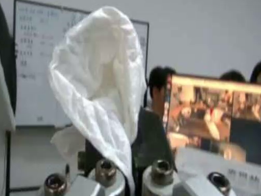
how far point (58, 11) from point (190, 5)
A) 189 centimeters
B) 87 centimeters
-> A) 189 centimeters
Depth-wise, how much farther is point (155, 33) than point (16, 166)?
A) 51 centimeters
B) 109 centimeters
C) 74 centimeters
-> C) 74 centimeters
Range to point (28, 168)?
A) 562 centimeters
B) 284 centimeters
C) 1113 centimeters
-> B) 284 centimeters
Checking: how far is point (190, 5) from my camera right now?
A) 259 centimeters
B) 180 centimeters
C) 534 centimeters
D) 372 centimeters
-> D) 372 centimeters
camera to point (47, 54) longer than camera to point (196, 36)?
A) Yes
B) No
-> B) No
Let me know the depth of point (58, 11).
A) 280 centimeters
B) 140 centimeters
-> A) 280 centimeters
